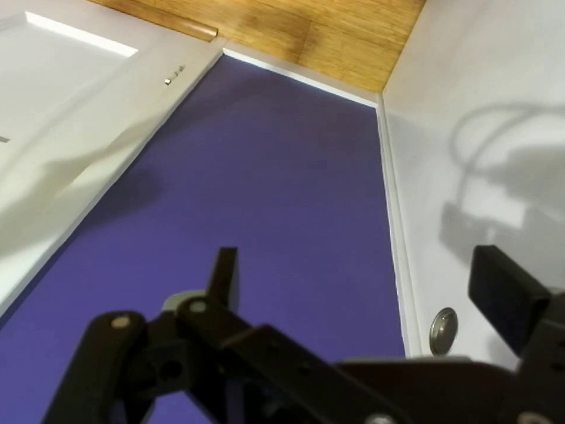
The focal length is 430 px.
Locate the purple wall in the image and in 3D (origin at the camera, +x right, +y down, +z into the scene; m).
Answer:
(271, 194), at (-0.020, -0.030, 0.747)

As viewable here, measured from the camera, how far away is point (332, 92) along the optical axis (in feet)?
4.00

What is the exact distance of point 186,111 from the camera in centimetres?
88.5

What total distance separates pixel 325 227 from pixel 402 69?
2.098ft

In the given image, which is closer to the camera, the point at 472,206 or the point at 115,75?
the point at 472,206

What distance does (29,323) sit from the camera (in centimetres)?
43.9

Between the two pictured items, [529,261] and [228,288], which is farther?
[529,261]

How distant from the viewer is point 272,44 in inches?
48.96

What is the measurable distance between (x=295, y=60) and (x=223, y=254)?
1209 mm

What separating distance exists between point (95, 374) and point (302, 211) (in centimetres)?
65.4

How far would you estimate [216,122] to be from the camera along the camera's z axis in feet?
2.90

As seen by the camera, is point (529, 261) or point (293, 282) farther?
point (293, 282)

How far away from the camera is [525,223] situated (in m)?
0.45

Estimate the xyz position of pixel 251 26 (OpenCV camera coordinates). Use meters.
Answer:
(-0.088, -0.523, 1.220)

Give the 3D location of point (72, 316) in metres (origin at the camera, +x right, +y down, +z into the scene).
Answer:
(-0.225, 0.112, 0.458)

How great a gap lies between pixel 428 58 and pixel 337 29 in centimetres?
33.2

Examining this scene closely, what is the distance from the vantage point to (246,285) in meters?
0.57

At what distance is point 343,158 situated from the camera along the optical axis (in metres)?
0.93
